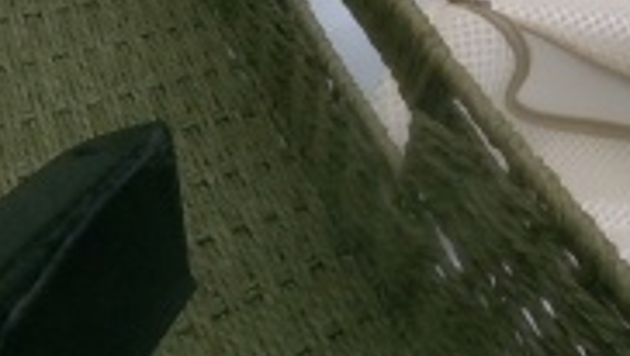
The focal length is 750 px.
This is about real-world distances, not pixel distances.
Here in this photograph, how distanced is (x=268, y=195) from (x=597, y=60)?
0.428ft

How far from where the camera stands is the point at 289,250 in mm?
261

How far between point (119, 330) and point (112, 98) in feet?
0.724

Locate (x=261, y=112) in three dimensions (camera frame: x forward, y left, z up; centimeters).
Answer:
(29.6, 1.9, 2.6)

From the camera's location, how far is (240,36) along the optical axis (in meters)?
0.309

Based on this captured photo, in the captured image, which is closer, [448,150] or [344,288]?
[448,150]

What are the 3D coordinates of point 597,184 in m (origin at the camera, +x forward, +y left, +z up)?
(0.294, -0.115, -0.004)

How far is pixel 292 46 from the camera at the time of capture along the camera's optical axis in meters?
0.253

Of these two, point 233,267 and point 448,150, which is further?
point 233,267

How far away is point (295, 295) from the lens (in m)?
0.252

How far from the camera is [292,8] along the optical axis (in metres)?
0.244

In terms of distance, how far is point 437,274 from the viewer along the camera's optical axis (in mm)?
202

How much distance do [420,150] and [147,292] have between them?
106 millimetres

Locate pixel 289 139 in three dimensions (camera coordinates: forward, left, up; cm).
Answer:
(28.8, 0.9, 1.5)

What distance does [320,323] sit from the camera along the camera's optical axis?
0.247 m

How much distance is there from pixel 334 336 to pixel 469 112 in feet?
0.355

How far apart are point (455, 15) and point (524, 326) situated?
0.430 feet

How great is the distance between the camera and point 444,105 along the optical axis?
169 millimetres

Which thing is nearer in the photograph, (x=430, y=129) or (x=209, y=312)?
(x=430, y=129)

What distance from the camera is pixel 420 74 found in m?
0.174

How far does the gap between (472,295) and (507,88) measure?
10.8cm
